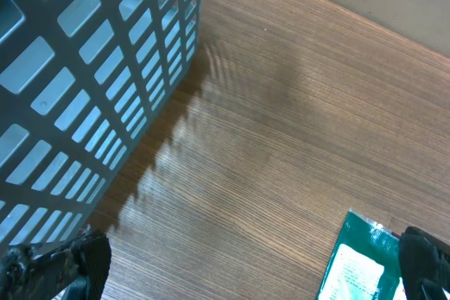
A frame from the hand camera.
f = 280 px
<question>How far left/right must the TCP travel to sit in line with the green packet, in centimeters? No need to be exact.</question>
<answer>right 11</answer>
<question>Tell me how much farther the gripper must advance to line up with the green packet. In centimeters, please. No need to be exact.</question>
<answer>14</answer>
